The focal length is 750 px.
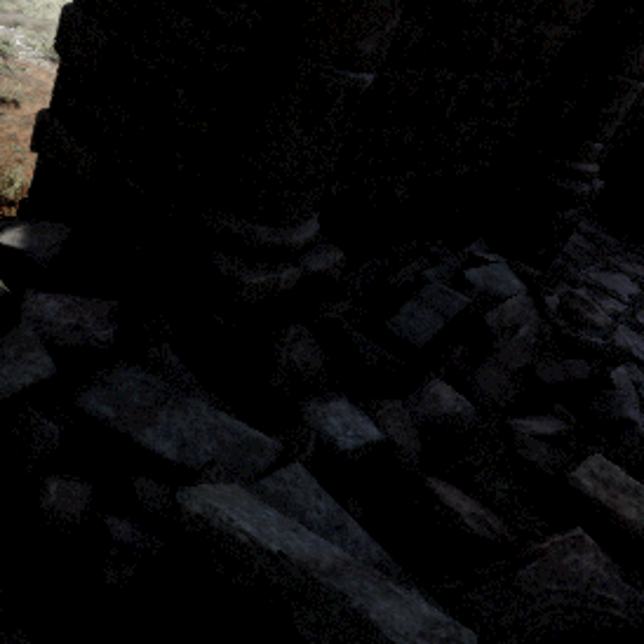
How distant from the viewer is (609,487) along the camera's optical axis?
4.50m

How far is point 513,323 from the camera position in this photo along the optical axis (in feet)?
20.6

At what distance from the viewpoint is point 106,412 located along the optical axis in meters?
3.64

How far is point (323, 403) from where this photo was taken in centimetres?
454

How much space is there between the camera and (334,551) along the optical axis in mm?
2838

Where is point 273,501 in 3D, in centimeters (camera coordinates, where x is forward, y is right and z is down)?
(333, -22, 79)

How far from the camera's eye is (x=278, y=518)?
9.61 feet

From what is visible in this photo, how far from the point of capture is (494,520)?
4.08 meters

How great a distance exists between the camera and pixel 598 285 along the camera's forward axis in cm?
987

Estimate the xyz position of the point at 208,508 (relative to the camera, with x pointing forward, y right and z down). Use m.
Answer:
(2.71, -0.42, 0.67)

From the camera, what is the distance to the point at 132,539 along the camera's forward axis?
10.1 ft

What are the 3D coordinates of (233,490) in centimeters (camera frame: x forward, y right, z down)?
(304, -36, 68)
